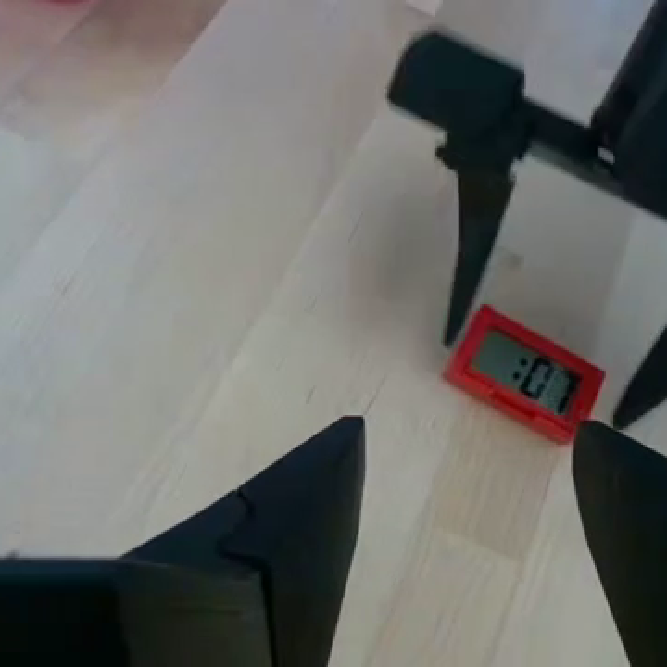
How far to go forward till I'm level with the block near 523,375 (centimeters)?

approximately 13.9 cm

Would you say the block near 523,375 is left or right of the gripper?

right

